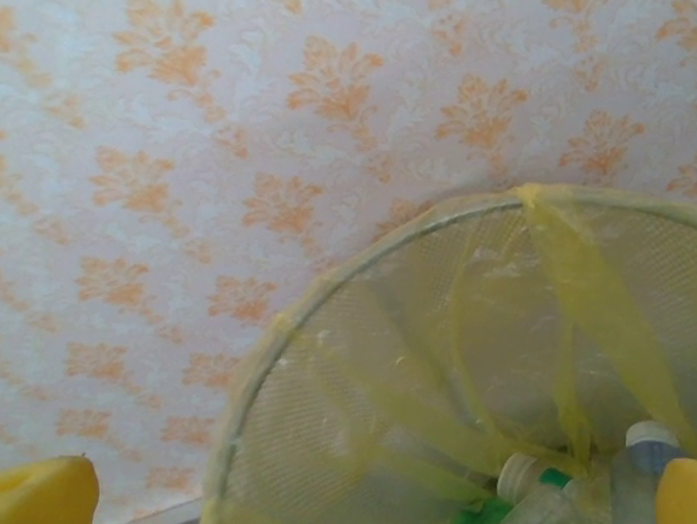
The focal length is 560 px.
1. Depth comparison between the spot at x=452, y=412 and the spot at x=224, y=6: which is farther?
the spot at x=452, y=412
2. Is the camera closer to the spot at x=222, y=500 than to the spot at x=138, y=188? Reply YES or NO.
YES
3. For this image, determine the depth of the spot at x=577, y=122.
0.357 m
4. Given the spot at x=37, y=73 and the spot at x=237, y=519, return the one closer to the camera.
the spot at x=237, y=519
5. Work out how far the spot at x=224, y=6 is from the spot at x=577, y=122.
0.226 m
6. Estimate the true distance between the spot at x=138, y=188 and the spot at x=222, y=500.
0.208 m
